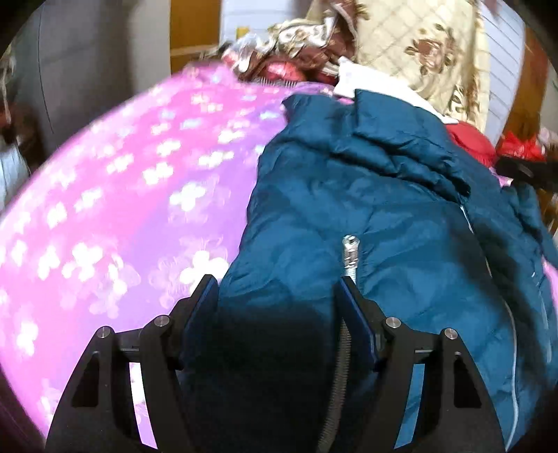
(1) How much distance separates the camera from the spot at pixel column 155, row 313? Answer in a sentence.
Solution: The camera sees the spot at pixel column 155, row 313 at a depth of 4.6 inches.
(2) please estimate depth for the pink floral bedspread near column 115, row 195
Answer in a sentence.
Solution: The camera is separated from the pink floral bedspread near column 115, row 195 by 7.3 inches.
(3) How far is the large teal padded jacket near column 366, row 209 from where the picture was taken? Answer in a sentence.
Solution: From the lens, the large teal padded jacket near column 366, row 209 is about 6.4 inches away.
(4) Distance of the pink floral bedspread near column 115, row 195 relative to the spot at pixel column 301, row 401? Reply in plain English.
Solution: Straight-line distance, the spot at pixel column 301, row 401 to the pink floral bedspread near column 115, row 195: 9.7 inches.
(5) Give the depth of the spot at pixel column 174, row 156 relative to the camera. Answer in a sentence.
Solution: In this image, the depth of the spot at pixel column 174, row 156 is roughly 9.4 inches.
